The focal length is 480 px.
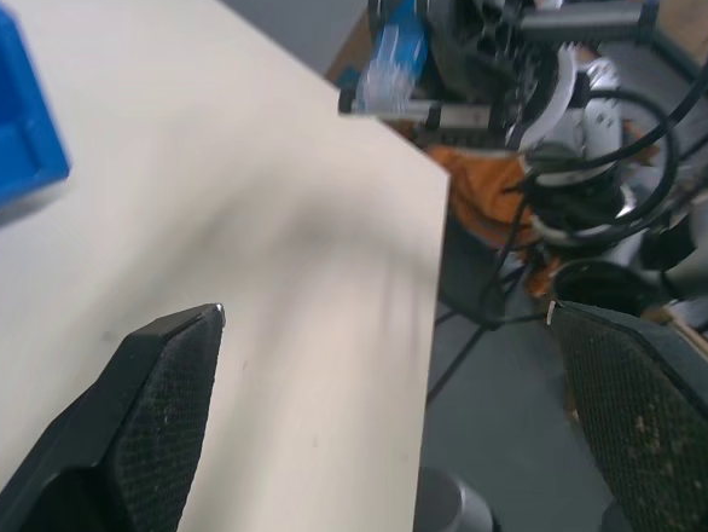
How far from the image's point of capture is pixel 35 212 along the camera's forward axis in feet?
0.71

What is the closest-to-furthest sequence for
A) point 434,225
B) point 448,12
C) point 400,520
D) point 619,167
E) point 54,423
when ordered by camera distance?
point 54,423, point 448,12, point 400,520, point 619,167, point 434,225

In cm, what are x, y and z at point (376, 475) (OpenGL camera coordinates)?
(1.1, -10.0, -22.4)

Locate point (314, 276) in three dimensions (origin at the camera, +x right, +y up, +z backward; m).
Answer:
(-0.025, -0.007, -0.304)

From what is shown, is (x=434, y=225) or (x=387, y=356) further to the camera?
(x=434, y=225)

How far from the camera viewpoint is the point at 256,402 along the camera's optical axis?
215 millimetres

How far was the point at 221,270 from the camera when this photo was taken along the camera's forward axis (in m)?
0.26

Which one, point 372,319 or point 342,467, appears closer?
point 342,467

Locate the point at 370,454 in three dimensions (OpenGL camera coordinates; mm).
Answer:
(8, -92, -231)

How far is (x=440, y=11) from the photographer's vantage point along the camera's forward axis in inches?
6.22

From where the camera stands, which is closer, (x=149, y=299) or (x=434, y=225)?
(x=149, y=299)

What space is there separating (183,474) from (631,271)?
319mm

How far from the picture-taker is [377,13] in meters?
0.18

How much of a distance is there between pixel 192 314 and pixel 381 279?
258 mm

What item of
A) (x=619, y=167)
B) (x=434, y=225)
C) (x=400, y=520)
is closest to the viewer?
(x=400, y=520)

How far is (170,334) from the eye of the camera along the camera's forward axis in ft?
0.25

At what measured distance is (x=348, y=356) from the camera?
10.67 inches

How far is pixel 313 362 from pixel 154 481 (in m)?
0.19

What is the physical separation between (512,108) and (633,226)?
0.590ft

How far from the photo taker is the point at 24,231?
0.681ft

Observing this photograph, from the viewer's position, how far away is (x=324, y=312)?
0.29 meters

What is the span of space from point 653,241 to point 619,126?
92 mm

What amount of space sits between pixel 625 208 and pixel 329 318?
0.650 ft
